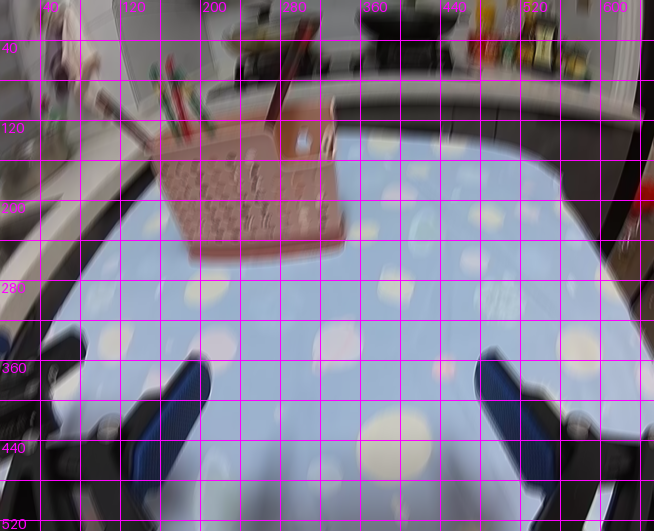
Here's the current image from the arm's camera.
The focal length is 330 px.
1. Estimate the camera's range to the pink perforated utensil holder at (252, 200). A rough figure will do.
30 cm
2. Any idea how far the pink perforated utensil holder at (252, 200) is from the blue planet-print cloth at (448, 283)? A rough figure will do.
20 cm
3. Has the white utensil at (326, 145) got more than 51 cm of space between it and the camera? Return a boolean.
False
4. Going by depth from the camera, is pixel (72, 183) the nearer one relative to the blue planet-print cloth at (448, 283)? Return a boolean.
False
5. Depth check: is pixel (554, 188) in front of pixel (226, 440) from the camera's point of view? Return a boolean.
False
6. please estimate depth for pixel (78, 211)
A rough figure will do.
42 cm
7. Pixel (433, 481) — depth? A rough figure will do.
17 cm
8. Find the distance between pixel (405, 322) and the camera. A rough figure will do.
27 cm
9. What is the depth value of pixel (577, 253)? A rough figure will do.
30 cm
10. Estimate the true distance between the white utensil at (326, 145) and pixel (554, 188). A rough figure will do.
35 cm
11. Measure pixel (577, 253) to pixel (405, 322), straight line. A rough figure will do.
23 cm
